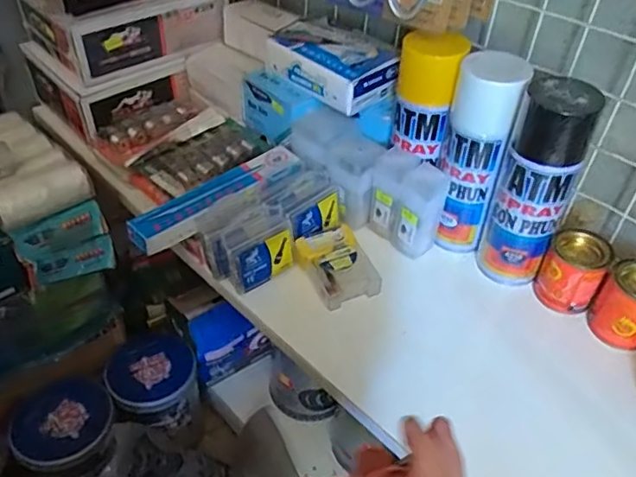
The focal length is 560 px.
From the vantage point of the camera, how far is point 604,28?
49.8 centimetres

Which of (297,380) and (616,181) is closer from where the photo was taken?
(616,181)

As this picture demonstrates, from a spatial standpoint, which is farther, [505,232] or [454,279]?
[454,279]

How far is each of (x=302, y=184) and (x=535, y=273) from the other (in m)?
0.258

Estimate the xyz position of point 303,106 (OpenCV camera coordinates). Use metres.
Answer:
(-0.016, -0.150, 0.636)

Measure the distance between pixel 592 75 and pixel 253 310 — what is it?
0.398 m

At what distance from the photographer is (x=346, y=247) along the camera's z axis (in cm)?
57.3

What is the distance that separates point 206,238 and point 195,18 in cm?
34.1

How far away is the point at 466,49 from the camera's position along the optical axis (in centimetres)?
52.0

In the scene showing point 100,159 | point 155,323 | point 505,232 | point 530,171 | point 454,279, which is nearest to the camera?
point 530,171

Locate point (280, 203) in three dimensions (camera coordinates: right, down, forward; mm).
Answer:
(-39, -36, 576)

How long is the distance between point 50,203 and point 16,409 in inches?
11.19

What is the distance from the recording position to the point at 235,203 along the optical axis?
568mm

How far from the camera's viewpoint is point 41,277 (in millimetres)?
604

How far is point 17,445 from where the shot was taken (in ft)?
2.146

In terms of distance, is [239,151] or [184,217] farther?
[239,151]

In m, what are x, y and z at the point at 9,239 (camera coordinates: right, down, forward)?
(-0.309, 0.001, 0.560)

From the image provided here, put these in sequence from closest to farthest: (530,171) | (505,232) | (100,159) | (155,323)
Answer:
(530,171), (505,232), (100,159), (155,323)

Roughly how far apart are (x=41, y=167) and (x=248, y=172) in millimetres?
217

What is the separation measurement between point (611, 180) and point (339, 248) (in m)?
0.279

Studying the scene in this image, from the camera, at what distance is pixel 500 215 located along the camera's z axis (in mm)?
537

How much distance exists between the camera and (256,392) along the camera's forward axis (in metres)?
0.849

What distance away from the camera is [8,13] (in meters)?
0.719
